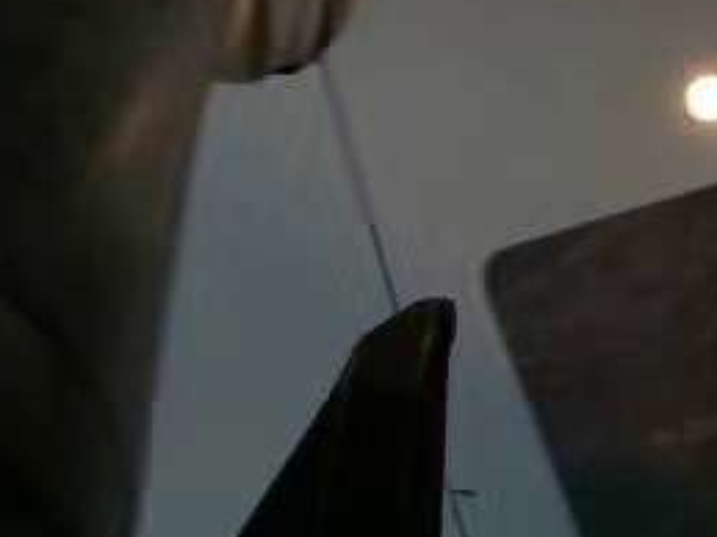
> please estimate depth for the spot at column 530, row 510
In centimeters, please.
77
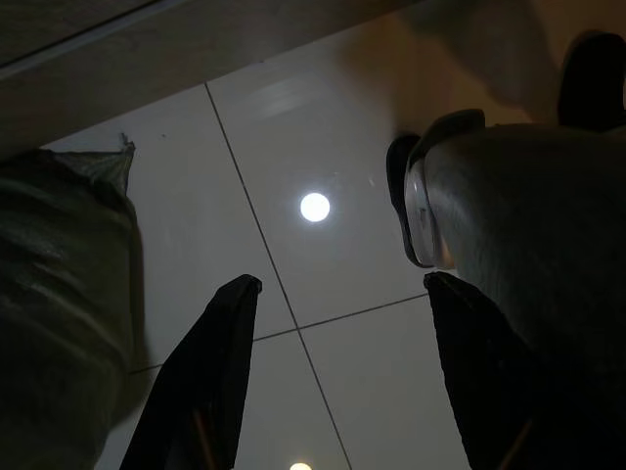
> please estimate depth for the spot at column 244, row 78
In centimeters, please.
58
